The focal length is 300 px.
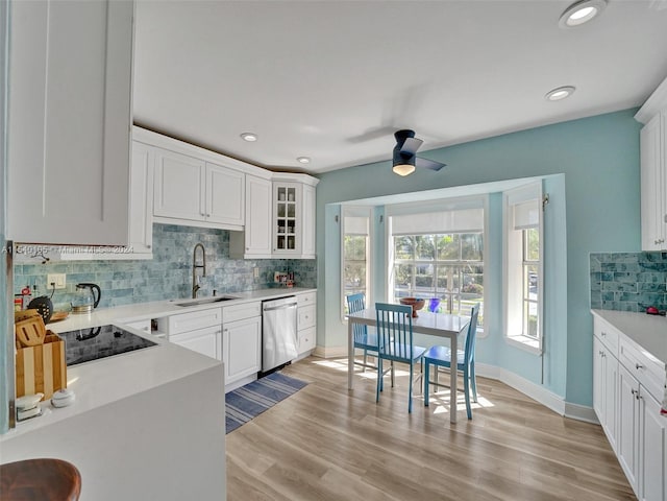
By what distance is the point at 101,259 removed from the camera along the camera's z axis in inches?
99.7

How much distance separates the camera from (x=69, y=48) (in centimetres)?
86

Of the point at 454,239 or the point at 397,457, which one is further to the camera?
the point at 454,239

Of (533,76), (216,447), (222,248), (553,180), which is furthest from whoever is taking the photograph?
(222,248)

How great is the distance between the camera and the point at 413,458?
202 cm

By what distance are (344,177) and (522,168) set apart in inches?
78.9

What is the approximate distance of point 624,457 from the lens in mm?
1712

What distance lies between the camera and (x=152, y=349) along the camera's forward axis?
145cm

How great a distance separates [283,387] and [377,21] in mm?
3126

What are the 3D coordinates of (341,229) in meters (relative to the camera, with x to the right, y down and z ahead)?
(0.11, -0.30, 4.17)

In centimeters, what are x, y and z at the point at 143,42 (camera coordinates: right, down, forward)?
(-103, -112, 160)

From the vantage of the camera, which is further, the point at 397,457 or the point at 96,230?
the point at 397,457

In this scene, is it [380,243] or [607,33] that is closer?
[607,33]

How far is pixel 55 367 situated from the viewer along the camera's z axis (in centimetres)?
97

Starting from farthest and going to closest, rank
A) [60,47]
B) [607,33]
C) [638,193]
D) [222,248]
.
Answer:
[222,248] → [638,193] → [607,33] → [60,47]

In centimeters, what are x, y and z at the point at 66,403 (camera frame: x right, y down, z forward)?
(-81, 46, 90)

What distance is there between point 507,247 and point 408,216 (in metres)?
1.23

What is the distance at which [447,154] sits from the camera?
10.2ft

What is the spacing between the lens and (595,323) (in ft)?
7.74

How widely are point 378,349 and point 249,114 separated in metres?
2.42

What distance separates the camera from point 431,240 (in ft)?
12.6

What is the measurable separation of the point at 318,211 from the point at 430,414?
2.76 meters

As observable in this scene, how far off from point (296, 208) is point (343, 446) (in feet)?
9.07
